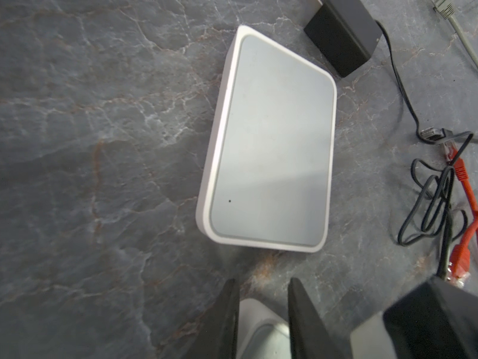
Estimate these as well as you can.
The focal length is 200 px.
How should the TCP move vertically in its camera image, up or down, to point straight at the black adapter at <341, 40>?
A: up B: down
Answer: A
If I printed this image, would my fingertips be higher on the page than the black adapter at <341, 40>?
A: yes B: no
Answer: B
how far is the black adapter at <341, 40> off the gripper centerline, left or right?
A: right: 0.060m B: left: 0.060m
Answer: A
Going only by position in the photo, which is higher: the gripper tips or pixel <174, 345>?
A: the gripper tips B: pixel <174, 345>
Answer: A
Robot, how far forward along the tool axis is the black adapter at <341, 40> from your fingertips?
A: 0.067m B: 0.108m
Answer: B
